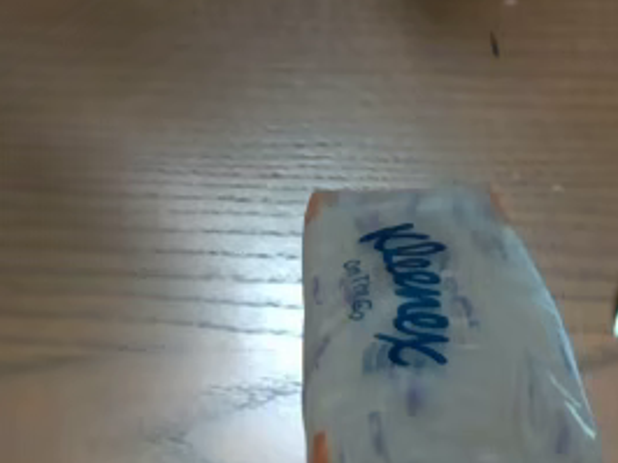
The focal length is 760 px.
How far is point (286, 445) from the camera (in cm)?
26.9
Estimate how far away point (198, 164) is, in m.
0.22
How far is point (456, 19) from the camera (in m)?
0.21
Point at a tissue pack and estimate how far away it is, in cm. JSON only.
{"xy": [449, 368], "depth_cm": 7.0}
